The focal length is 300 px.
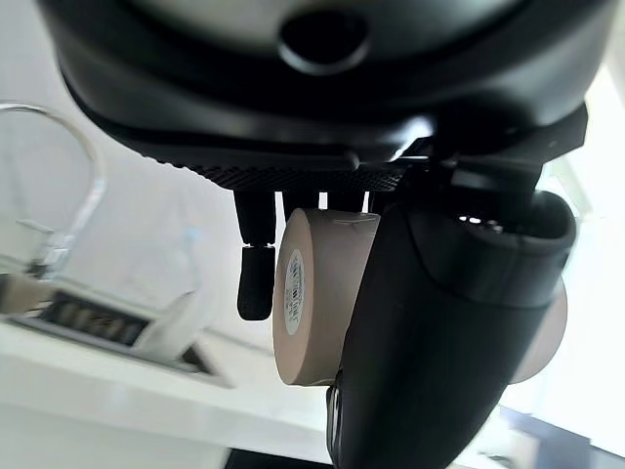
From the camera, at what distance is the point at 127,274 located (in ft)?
2.300

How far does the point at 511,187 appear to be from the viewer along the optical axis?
5.8 cm

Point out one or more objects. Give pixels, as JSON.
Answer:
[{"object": "cup", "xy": [312, 293]}]

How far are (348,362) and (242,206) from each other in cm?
9.0

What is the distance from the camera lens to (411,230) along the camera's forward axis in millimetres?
61

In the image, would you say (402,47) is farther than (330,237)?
No

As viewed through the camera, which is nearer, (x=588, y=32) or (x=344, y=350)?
(x=588, y=32)

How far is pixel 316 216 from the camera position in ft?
0.331

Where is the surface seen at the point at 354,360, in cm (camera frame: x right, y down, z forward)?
(0.7, 3.0, 7.9)

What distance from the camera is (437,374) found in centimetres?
6.5

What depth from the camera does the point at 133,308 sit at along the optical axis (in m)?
0.614

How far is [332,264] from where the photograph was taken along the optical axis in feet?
0.293

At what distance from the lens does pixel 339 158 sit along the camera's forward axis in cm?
6.2

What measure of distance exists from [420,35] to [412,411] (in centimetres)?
7.3

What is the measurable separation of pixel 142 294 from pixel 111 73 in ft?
2.632

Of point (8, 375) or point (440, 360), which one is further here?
point (8, 375)

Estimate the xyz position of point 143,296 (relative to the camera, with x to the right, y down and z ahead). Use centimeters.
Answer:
(-44.5, 12.2, 72.3)

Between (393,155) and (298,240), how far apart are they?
49mm
